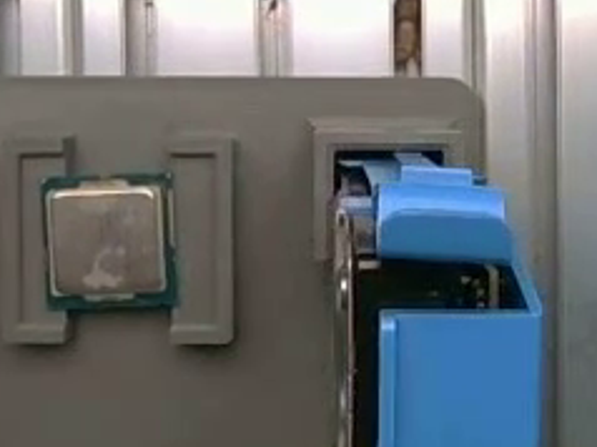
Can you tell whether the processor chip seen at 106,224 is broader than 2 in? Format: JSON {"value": false}
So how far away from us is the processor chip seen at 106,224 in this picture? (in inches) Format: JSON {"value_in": 11.0}
